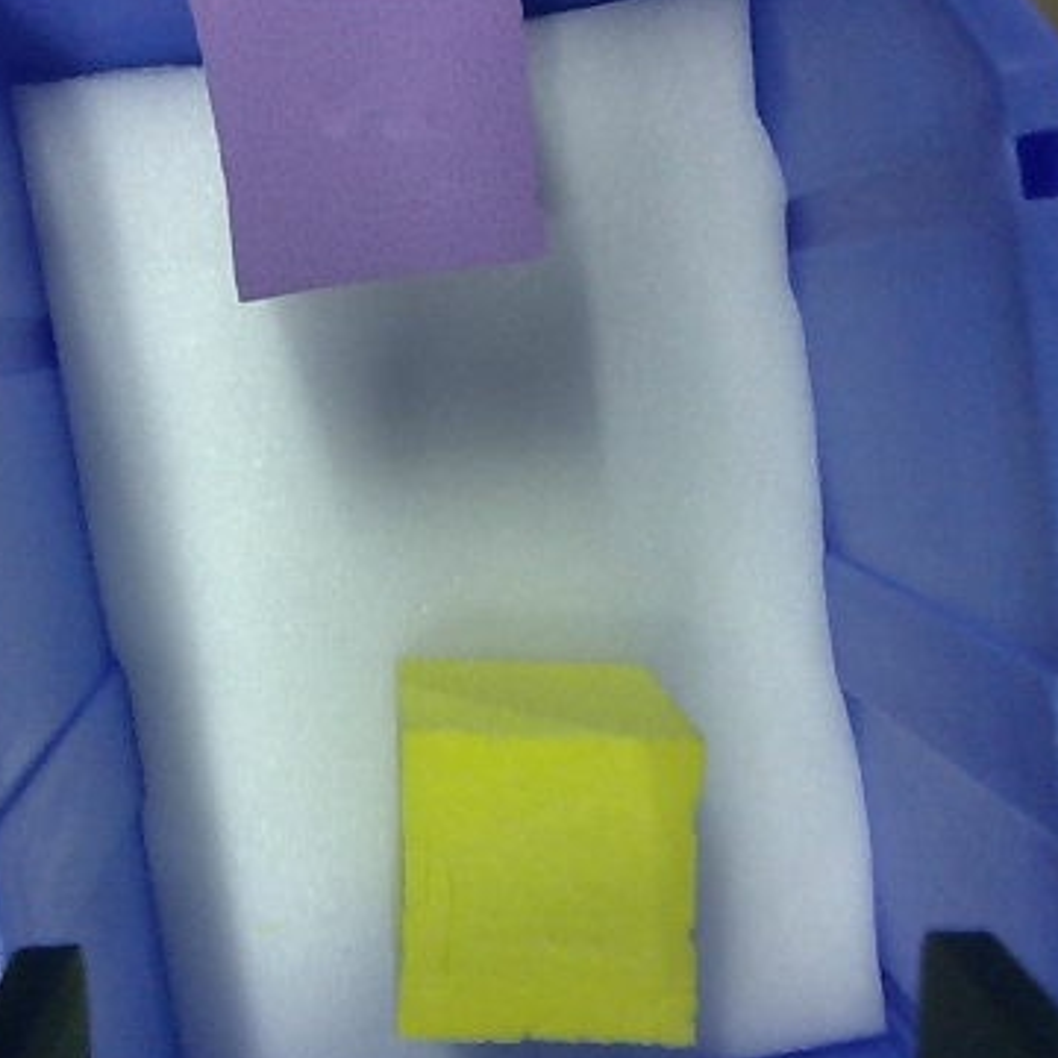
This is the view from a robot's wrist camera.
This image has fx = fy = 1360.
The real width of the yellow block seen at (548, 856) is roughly 2.3 inches.
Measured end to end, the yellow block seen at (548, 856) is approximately 3.2 inches.
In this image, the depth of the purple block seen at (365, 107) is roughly 9.9 inches.
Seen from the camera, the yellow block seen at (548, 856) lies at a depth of 10.4 inches.
